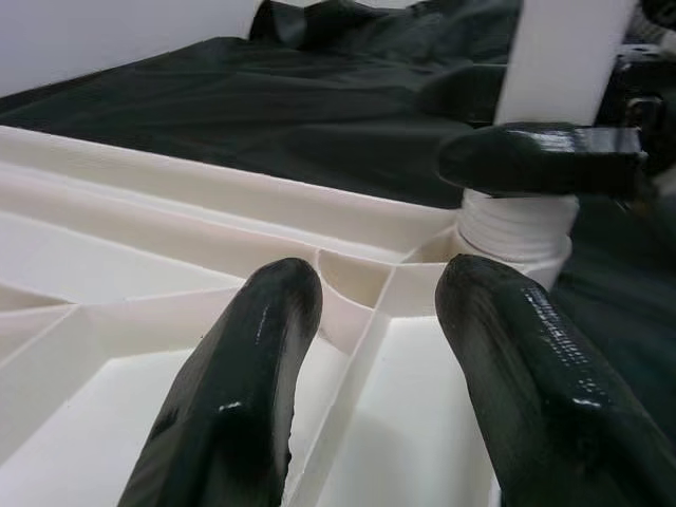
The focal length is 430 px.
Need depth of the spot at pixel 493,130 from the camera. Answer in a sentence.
Relative to the camera, the spot at pixel 493,130 sits at a depth of 13.6 cm.

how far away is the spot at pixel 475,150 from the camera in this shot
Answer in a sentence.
Looking through the camera, the spot at pixel 475,150 is about 13.9 cm away.

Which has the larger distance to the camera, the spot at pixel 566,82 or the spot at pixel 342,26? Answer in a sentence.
Of the spot at pixel 566,82 and the spot at pixel 342,26, the camera is farther from the spot at pixel 342,26.

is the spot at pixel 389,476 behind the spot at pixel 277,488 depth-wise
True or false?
True.

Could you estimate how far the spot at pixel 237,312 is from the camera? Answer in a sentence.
The camera sees the spot at pixel 237,312 at a depth of 7.2 cm.

